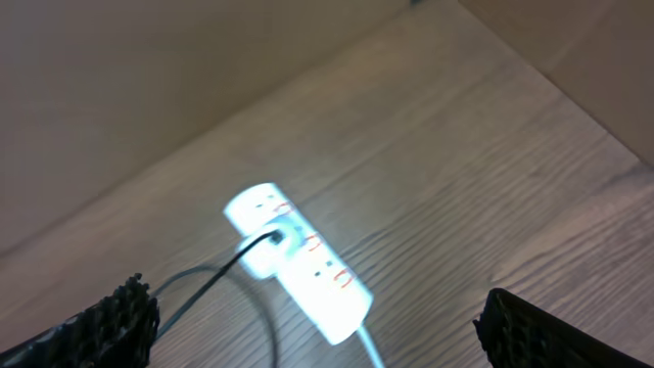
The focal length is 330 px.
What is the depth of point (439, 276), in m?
0.388
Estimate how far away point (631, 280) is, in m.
0.371
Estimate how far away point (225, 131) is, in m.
0.473
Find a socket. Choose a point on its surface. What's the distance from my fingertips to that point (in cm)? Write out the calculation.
Where the fingertips would meet: pixel (323, 304), depth ≈ 9.5 cm
Socket: pixel (317, 277), depth ≈ 37.3 cm
Forward = object depth - fingertip depth = 37.3 - 9.5 = 27.8 cm
Right of the fingertips ≈ -0.7 cm
Down from the fingertips ≈ 7.2 cm
Total distance = sqrt(forward^2 + right^2 + down^2) = sqrt(27.8^2 + (-0.7)^2 + 7.2^2) = 28.7 cm
